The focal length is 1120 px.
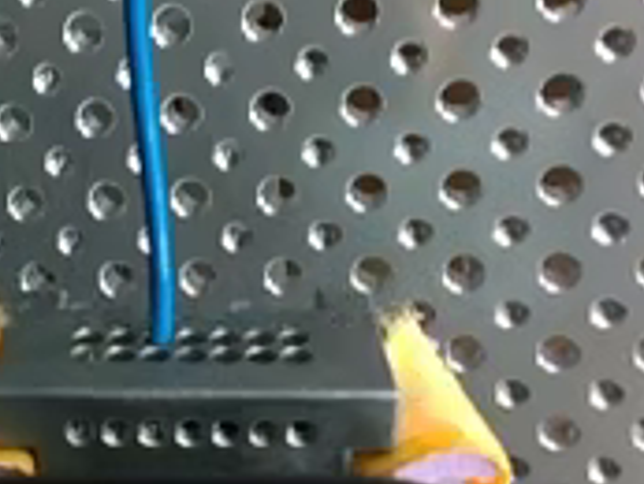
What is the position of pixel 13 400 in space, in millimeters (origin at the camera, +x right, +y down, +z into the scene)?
(-30, 16, 108)

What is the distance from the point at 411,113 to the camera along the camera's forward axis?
0.801ft

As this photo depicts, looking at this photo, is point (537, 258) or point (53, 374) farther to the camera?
point (537, 258)

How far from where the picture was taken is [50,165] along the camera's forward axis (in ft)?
0.838

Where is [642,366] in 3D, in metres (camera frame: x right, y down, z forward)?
(0.070, 0.028, 0.263)

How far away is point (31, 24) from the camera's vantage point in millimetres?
242

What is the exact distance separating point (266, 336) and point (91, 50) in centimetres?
14.1

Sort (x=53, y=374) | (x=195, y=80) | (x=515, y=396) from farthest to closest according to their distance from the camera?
1. (x=515, y=396)
2. (x=195, y=80)
3. (x=53, y=374)

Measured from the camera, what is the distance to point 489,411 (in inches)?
10.63

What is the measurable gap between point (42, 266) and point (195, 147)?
0.049 m

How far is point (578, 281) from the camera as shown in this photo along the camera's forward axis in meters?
0.256

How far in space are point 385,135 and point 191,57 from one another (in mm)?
45

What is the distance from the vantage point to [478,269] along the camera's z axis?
0.848ft

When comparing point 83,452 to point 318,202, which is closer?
point 83,452

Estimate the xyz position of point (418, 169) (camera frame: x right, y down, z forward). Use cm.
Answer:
(2.1, -1.6, 24.9)

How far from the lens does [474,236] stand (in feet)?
0.832

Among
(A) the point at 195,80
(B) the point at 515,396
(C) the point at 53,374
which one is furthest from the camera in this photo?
(B) the point at 515,396

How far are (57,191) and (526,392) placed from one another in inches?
4.65

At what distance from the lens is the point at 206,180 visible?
9.97 inches

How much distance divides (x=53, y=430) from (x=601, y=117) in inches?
6.41

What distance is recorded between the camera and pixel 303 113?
0.246 metres

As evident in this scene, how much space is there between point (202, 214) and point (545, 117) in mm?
77
